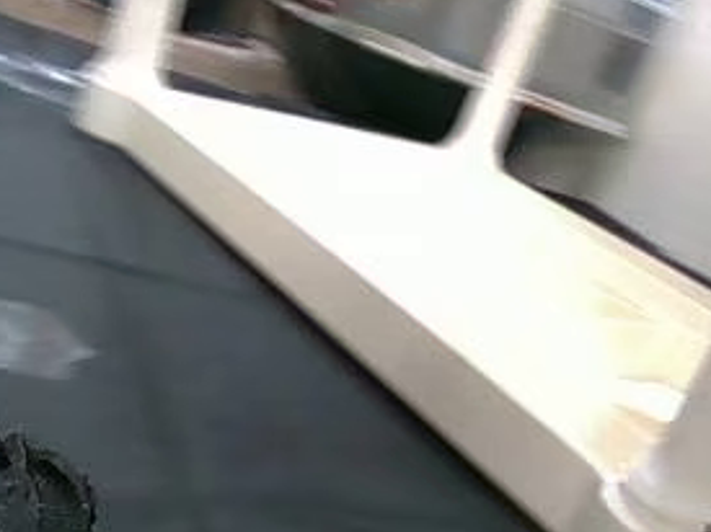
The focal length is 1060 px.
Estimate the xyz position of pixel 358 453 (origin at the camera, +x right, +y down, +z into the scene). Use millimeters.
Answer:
(1, 75, 408)

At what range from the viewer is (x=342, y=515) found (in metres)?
0.356

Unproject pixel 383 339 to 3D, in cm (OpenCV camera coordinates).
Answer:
(1.4, 3.7, 50.0)

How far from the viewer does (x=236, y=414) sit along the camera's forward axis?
0.399 metres

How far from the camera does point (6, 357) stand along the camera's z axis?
0.369m

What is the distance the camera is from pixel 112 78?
722mm

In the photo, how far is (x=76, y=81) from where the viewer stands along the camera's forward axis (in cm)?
82.6

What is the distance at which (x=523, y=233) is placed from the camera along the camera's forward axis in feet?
2.597

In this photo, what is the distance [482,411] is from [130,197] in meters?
0.265

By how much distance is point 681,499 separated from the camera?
0.339 metres

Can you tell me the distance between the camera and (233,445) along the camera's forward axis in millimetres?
375

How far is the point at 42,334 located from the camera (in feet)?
1.310

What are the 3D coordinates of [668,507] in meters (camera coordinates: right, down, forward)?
(0.104, 0.081, 0.343)

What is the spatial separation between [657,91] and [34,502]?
3.908 feet
